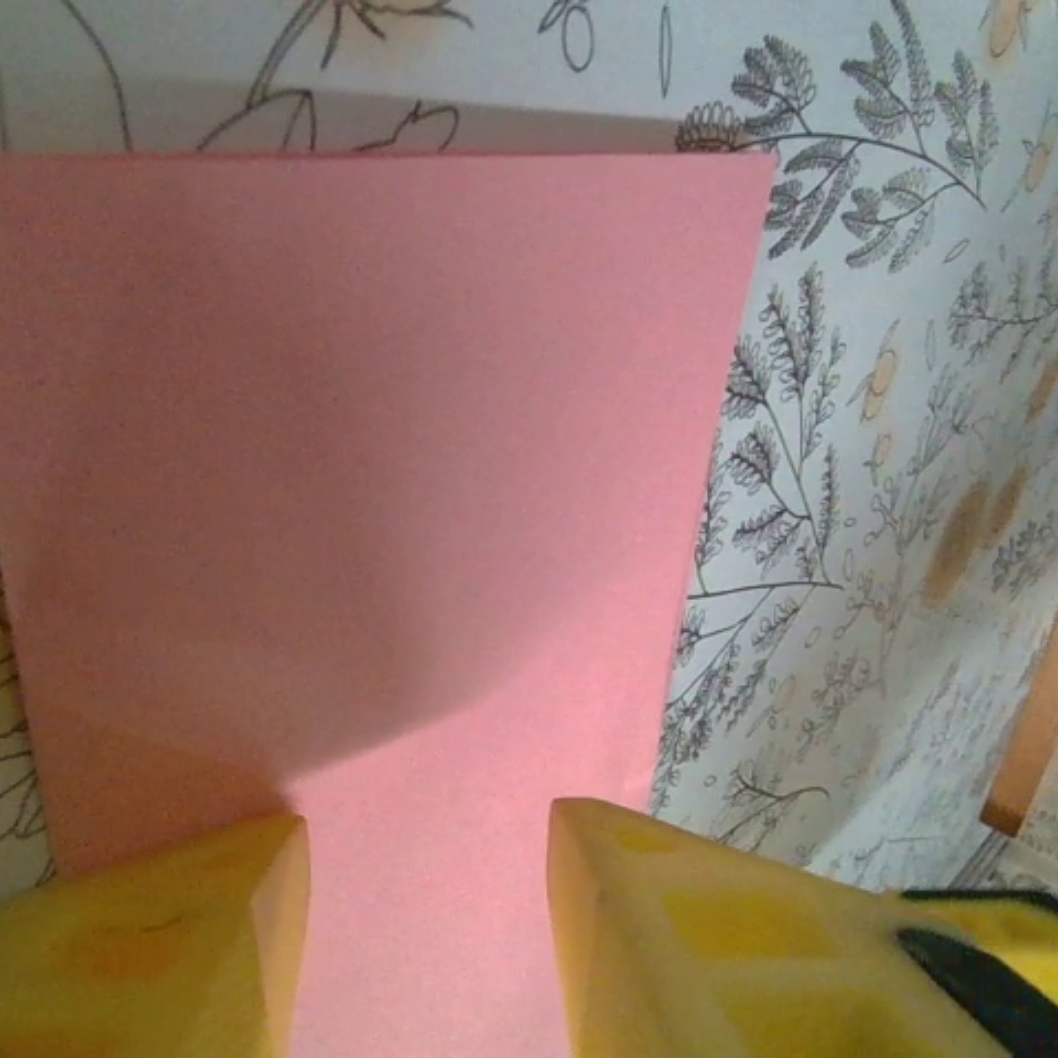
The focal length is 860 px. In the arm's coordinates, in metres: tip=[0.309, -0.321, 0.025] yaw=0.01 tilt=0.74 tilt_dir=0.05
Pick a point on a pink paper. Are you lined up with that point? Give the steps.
Pink paper: at (347, 430)
Going straight down, the gripper lands at: (374, 806)
Gap right in the image ≈ -0.003 m
Gap up in the image ≈ 0.046 m
Image right, in the arm's axes = (cos(yaw), sin(yaw)) = (cos(0.01), sin(0.01)) = (1.000, 0.010)
Image up, in the arm's axes = (-sin(yaw), cos(yaw)) = (-0.010, 1.000)
Move = gap right × image right + gap up × image up = -0.003 × (1.000, 0.010) + 0.046 × (-0.010, 1.000) = (-0.003, 0.046) m
New position = tip + move = (0.309, -0.321) + (-0.003, 0.046) = (0.306, -0.275) m
Distance to move = √((-0.003)² + 0.046²) = 0.046 m
Lined up (within 0.02 m)? 0.046 ≥ 0.02, so no
